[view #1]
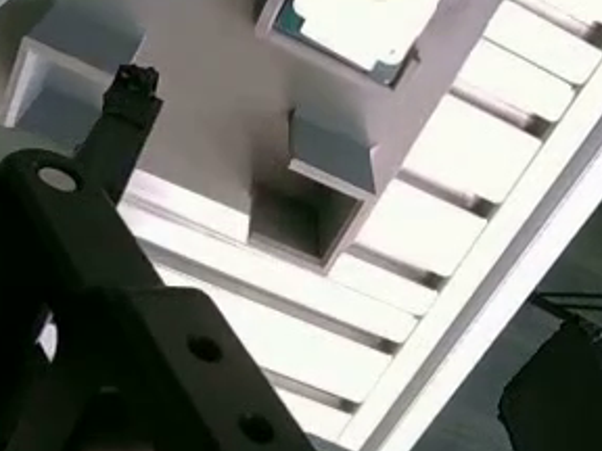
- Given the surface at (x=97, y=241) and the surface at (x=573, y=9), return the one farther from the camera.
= surface at (x=573, y=9)
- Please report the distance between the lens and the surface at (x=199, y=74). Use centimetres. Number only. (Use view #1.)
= 30.9
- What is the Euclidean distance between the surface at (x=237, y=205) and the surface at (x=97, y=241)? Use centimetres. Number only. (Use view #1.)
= 23.9
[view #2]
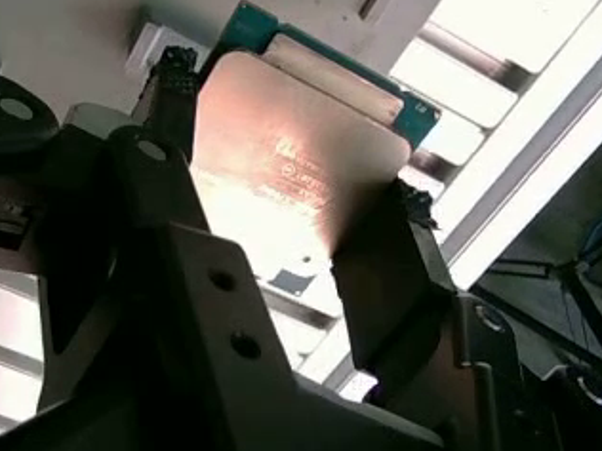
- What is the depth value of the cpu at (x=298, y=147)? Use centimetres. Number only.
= 14.6
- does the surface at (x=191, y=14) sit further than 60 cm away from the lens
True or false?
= false
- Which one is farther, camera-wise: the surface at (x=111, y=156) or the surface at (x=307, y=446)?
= surface at (x=111, y=156)
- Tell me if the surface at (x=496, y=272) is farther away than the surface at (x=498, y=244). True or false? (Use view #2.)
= true
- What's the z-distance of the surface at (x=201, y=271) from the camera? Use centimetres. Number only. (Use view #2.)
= 8.6
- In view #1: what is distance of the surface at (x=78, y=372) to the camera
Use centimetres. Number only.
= 8.8
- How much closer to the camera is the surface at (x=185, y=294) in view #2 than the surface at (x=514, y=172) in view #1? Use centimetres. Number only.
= 25.5
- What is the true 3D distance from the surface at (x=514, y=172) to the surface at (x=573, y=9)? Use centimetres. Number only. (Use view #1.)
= 6.6
